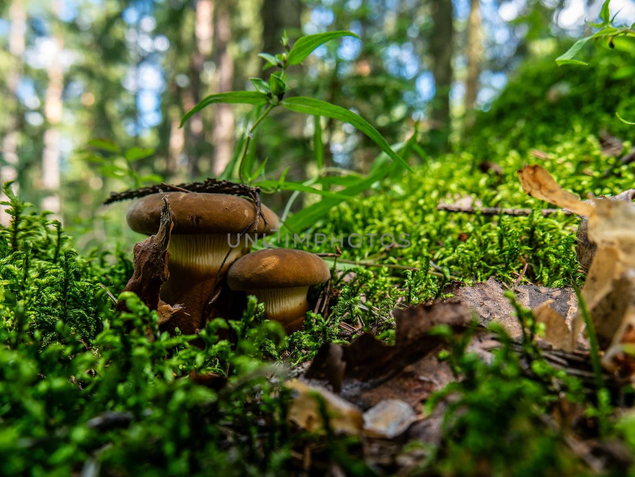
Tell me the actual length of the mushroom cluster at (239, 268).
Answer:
9.7 cm or so.
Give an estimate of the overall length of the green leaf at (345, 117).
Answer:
around 7.2 cm
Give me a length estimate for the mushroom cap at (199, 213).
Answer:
Looks like 6.9 cm.
